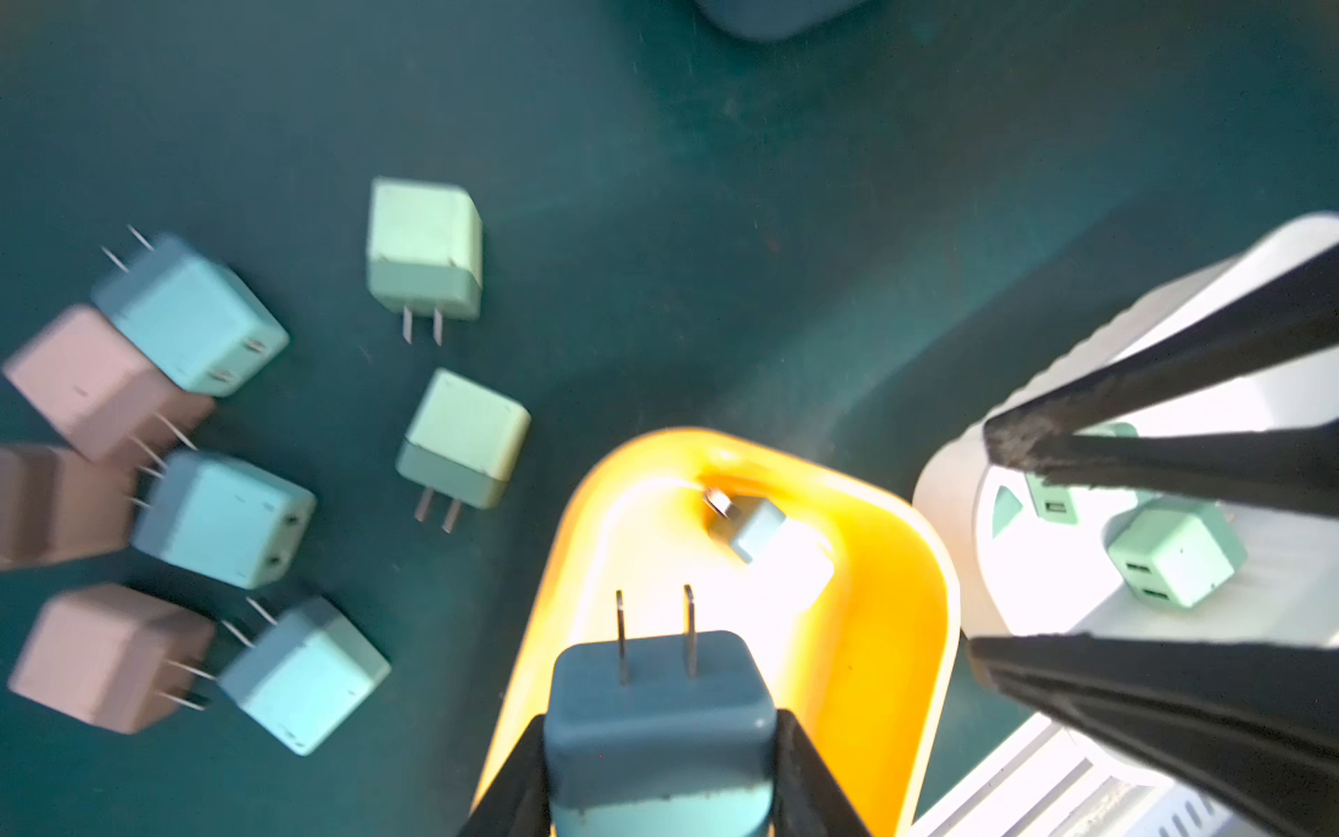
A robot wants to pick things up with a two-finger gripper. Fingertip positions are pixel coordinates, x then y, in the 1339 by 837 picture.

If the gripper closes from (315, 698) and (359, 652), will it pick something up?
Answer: No

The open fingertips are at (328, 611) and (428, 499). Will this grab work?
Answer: No

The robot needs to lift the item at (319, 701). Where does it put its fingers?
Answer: [[245, 732], [398, 590]]

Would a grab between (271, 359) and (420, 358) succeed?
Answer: No

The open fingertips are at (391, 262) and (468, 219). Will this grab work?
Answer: No

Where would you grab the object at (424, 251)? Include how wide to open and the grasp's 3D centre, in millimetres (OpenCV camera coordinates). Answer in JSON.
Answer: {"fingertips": [[363, 262], [506, 271]], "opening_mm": 62, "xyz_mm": [-102, -76, 212]}

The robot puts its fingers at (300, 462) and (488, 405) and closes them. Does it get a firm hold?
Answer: No

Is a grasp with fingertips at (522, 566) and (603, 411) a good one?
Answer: No

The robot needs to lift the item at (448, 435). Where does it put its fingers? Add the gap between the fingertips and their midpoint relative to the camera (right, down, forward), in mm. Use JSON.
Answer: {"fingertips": [[407, 410], [539, 466]], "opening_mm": 63, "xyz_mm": [-86, -3, 215]}

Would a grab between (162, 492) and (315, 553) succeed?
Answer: Yes

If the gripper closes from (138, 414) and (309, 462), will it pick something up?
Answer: No

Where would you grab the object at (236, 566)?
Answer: [[248, 602], [292, 441]]

